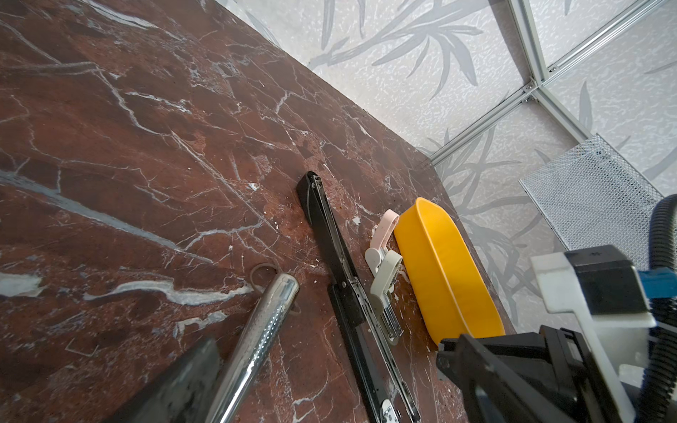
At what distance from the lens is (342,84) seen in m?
0.64

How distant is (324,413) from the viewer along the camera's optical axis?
0.690ft

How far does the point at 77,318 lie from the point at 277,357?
0.440 feet

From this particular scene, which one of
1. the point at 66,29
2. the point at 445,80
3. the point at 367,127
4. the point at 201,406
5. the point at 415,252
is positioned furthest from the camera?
the point at 445,80

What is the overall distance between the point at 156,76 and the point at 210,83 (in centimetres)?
6.4

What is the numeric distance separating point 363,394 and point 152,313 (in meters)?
0.20

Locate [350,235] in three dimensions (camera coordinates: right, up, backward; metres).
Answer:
(0.018, -0.034, -0.358)

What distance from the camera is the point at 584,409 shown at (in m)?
0.15

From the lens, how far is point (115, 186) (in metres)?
0.18

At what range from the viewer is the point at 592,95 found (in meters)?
0.68

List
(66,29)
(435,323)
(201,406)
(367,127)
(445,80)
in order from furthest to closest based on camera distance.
1. (445,80)
2. (367,127)
3. (435,323)
4. (66,29)
5. (201,406)

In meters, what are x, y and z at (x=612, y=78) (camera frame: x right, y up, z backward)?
(0.736, 0.335, -0.654)

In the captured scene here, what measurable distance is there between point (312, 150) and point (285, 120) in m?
0.06

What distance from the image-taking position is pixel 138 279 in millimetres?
167

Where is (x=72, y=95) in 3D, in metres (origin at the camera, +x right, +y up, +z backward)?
(-0.217, 0.089, -0.194)

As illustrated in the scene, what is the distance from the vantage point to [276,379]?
19.7 cm

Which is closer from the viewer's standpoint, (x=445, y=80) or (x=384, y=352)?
(x=384, y=352)

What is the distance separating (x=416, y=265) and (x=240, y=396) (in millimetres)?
306

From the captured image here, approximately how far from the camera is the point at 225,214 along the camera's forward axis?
236mm

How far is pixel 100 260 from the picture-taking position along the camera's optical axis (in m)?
0.16

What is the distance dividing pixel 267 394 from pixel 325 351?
0.07 meters

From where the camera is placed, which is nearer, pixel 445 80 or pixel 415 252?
pixel 415 252

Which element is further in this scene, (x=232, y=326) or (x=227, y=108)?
(x=227, y=108)
